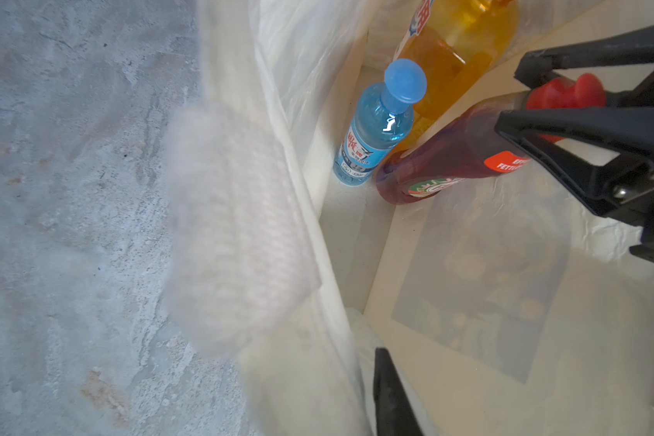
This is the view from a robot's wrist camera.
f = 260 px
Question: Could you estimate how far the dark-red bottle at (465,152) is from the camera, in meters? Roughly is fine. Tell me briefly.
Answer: From the viewpoint of this photo, the dark-red bottle at (465,152) is 0.18 m away.

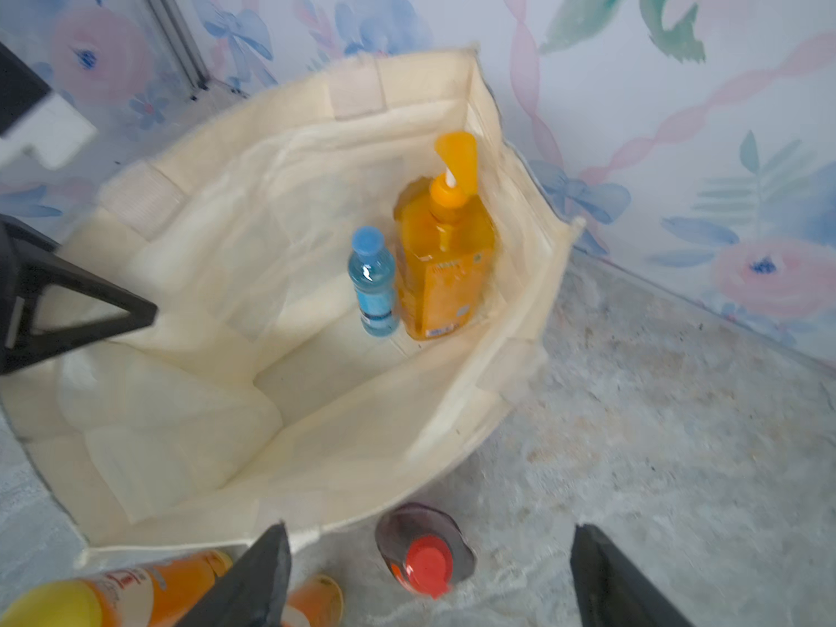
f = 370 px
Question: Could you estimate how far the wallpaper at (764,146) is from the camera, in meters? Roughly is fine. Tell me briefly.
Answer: From the viewpoint of this photo, the wallpaper at (764,146) is 0.38 m away.

